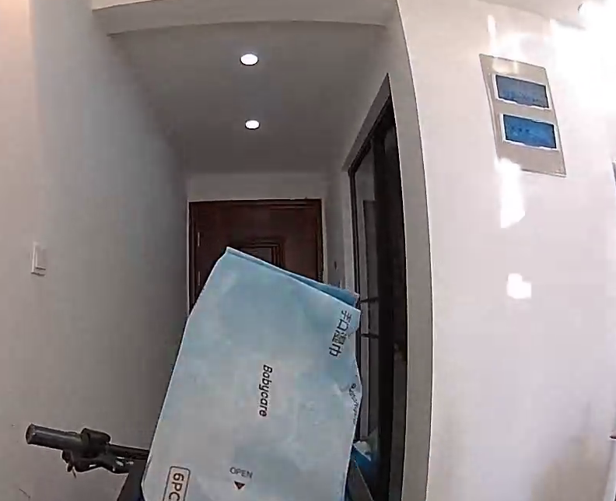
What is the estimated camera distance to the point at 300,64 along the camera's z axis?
8.221ft

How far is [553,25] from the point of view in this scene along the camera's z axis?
1.896m

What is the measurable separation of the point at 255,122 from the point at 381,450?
2.333 m

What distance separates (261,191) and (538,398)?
3325mm

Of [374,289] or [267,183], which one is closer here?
[374,289]

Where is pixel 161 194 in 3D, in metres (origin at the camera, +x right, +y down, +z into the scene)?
(-0.997, -0.408, 3.203)

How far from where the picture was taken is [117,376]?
6.727 feet

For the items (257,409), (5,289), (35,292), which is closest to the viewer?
(257,409)

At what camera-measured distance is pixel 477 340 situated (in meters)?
1.635

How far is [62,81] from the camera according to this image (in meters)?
1.474

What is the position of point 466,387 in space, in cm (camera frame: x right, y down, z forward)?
(58.0, 46.4, 160.7)

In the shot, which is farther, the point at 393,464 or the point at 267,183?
the point at 267,183

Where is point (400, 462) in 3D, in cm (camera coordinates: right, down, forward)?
(51.5, 109.4, 232.6)

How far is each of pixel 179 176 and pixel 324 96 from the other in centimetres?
163.1

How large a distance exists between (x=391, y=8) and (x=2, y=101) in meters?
1.597

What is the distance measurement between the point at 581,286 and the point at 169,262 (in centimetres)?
272.7

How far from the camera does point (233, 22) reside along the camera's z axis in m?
2.019

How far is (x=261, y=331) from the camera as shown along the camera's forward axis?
0.114 meters

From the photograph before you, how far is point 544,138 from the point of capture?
1.777 meters

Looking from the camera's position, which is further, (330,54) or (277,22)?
(330,54)

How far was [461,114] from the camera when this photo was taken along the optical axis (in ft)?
5.776

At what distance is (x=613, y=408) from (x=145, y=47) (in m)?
2.705

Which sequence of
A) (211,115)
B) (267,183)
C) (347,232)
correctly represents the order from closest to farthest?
(211,115)
(347,232)
(267,183)
